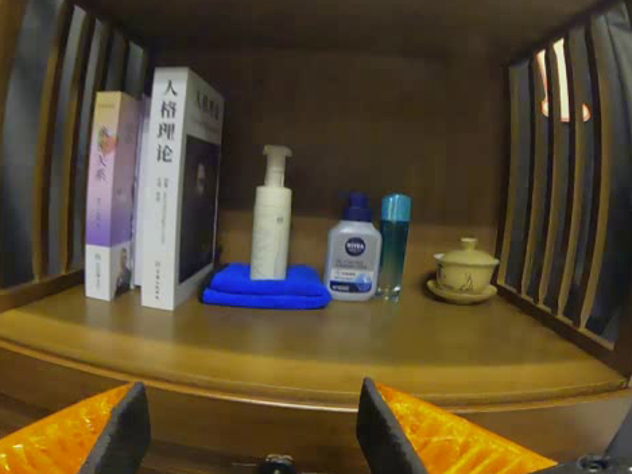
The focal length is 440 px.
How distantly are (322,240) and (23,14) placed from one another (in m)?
0.480

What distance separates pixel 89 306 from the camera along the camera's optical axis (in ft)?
1.261

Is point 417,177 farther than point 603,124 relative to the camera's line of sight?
Yes

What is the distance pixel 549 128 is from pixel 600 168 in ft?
0.410

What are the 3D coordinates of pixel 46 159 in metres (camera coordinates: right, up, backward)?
(-0.269, 0.088, -0.377)

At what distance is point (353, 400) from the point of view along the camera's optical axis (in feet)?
0.908

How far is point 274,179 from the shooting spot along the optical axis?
0.505 metres

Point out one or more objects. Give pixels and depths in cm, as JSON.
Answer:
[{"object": "slim teal bottle", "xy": [396, 240], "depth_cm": 50.9}, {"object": "drawer", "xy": [254, 447], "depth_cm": 27.3}, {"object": "white pump bottle", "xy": [271, 214], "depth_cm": 50.1}, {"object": "folded blue cloth", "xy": [267, 294], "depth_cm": 45.1}, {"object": "countertop", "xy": [306, 353], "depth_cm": 34.3}, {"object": "saucer", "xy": [461, 296], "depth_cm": 49.4}]

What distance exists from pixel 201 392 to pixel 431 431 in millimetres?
197

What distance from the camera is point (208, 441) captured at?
0.274m

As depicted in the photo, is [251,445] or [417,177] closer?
[251,445]

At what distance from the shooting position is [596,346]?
0.320 m

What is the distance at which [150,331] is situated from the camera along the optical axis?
1.151 ft

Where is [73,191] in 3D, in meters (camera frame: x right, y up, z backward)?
(-0.261, 0.054, -0.424)

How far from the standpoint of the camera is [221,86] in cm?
58.6

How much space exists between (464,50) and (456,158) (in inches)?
6.82

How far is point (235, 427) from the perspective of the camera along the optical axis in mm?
271

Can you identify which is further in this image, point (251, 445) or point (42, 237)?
point (42, 237)
